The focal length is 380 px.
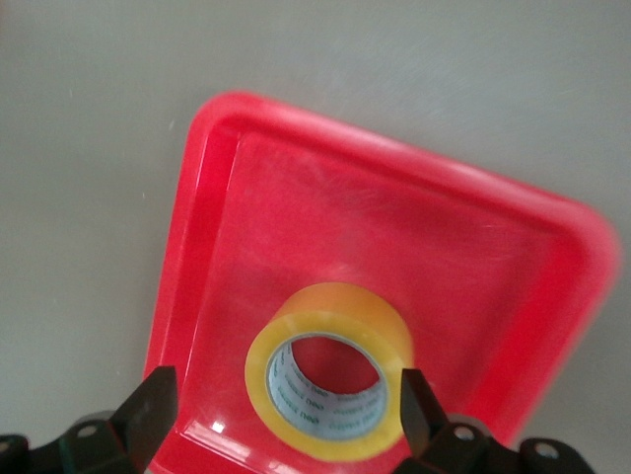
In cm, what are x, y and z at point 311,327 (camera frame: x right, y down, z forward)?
(-0.4, 5.5, 23.7)

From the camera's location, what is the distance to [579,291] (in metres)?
0.21

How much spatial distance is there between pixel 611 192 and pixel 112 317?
1.282 feet

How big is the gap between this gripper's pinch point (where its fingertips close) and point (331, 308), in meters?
0.08

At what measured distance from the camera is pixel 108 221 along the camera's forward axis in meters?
0.32

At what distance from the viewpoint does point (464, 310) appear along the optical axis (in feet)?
0.86

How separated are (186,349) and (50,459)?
8.98 inches

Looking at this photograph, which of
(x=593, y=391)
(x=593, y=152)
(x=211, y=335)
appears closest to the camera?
(x=593, y=152)

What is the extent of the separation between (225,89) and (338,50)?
0.272 ft

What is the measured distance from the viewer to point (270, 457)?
13.29 inches

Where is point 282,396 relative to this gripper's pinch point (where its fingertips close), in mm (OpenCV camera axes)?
(-15, 53, 109)

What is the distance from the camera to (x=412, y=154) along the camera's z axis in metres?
0.22

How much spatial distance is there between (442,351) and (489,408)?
1.83 inches

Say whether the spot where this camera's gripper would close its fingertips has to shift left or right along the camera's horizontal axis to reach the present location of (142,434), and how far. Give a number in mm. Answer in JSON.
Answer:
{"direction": "left", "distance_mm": 45}

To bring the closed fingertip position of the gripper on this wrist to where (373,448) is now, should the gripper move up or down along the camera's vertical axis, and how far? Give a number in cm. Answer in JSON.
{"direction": "down", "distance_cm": 7.8}

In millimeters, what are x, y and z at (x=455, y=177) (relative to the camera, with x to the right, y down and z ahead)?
(78, -35, 216)

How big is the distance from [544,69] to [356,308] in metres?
0.18

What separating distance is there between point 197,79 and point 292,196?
0.347 ft

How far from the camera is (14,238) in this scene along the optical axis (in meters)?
0.35

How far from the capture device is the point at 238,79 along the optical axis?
26.1 cm

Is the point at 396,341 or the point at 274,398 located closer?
the point at 396,341

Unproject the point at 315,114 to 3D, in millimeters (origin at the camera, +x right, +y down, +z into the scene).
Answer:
(-2, -75, 231)

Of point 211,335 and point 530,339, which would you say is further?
point 211,335

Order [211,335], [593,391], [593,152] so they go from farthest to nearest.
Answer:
1. [211,335]
2. [593,391]
3. [593,152]

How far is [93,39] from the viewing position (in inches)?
11.00

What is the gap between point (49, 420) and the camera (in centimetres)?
39.9

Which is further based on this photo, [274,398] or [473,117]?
[274,398]
